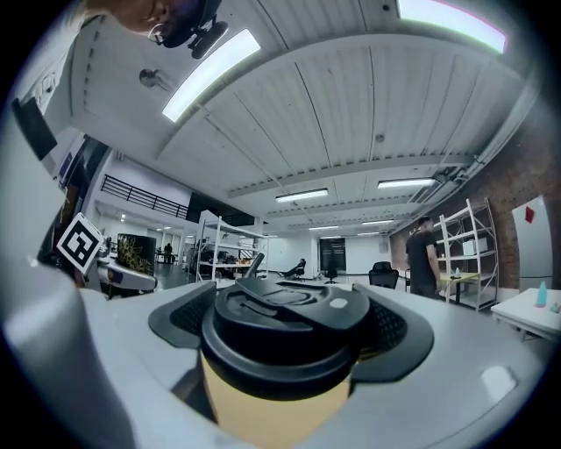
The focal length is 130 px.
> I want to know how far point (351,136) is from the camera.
149.9cm.
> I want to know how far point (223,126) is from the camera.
141.5cm.
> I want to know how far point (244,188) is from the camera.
303.6cm.
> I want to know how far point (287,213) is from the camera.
437.4cm.
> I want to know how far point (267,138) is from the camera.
165.2cm.
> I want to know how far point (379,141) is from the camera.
147.9cm.
